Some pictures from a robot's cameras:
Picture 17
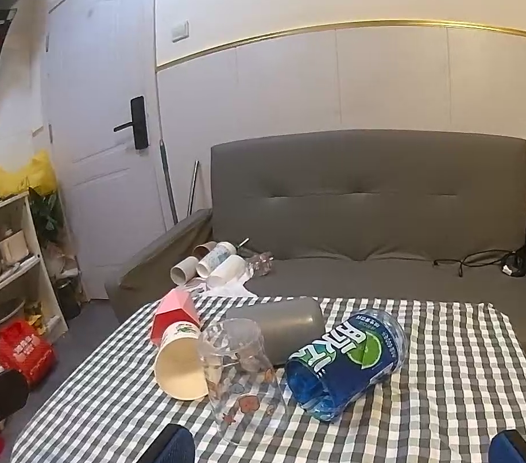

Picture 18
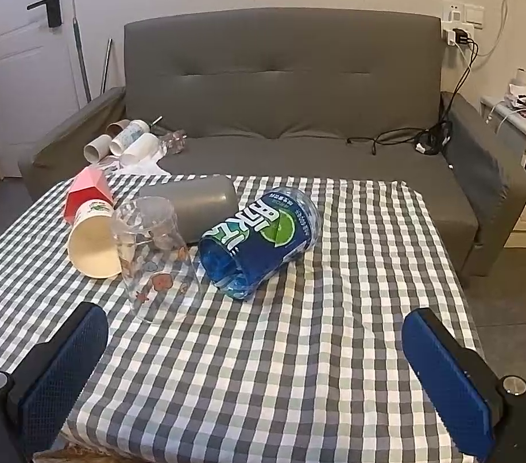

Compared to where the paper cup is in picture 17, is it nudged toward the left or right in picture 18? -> left
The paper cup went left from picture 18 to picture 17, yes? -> no
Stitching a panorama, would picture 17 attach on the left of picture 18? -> yes
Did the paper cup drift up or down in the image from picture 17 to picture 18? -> up
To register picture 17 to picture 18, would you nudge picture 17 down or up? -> up
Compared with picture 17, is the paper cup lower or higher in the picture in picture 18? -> higher
